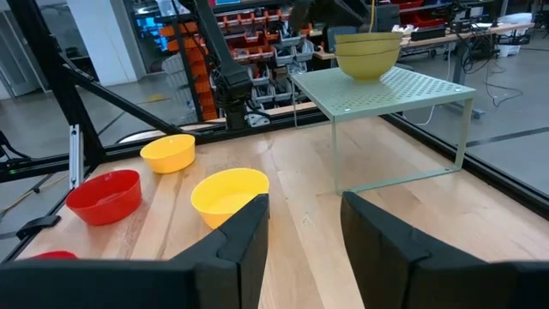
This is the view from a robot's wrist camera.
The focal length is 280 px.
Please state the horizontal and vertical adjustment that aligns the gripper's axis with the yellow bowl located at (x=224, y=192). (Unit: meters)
left by 0.097 metres, then down by 0.168 metres

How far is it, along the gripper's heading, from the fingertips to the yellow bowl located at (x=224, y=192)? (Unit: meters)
0.323 metres

